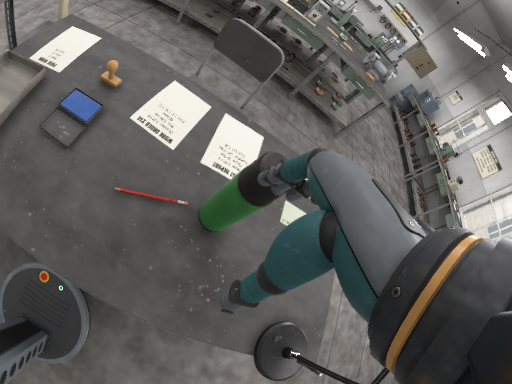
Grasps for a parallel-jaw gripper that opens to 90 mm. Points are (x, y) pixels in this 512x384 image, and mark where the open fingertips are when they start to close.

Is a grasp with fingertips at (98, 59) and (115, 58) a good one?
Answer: No

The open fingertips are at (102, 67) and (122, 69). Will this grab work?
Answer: Yes

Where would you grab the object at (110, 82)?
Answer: [[101, 68], [123, 72]]

